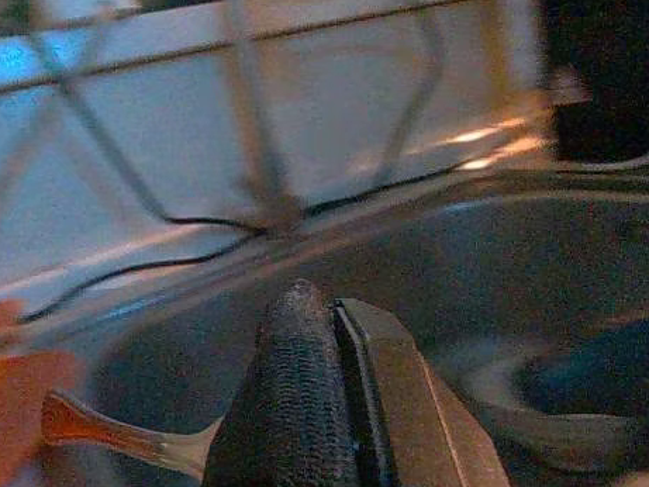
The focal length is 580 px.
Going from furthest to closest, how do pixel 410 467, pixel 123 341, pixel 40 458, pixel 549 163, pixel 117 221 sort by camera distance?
1. pixel 549 163
2. pixel 117 221
3. pixel 123 341
4. pixel 40 458
5. pixel 410 467

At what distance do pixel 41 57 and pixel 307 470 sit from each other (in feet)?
1.617

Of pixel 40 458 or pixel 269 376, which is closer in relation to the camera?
pixel 269 376

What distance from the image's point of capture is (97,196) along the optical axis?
20.25 inches

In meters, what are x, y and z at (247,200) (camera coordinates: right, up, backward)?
(-0.078, 0.042, -0.572)

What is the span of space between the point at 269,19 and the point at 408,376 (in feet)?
1.765

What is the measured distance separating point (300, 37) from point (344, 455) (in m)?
0.573

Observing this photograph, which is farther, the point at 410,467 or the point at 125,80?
the point at 125,80

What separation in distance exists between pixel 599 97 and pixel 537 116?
0.060 meters

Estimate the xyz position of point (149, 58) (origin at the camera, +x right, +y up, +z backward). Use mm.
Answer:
(-155, 164, -503)

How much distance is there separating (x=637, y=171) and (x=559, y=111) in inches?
3.80

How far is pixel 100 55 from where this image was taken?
480 mm

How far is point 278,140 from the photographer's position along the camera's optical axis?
1.970ft

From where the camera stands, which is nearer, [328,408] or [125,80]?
[328,408]

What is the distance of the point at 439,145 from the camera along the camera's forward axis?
2.330 ft

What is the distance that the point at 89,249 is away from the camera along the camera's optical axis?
1.707 feet

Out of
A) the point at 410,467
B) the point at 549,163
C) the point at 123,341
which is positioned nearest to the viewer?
the point at 410,467

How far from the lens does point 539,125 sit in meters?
0.620

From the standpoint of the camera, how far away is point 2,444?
11.48 inches

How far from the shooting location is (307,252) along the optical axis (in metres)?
0.535

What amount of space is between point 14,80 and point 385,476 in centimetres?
49.4

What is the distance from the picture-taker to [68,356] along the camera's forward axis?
0.365 m

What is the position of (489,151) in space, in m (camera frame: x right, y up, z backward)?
(0.205, 0.114, -0.736)
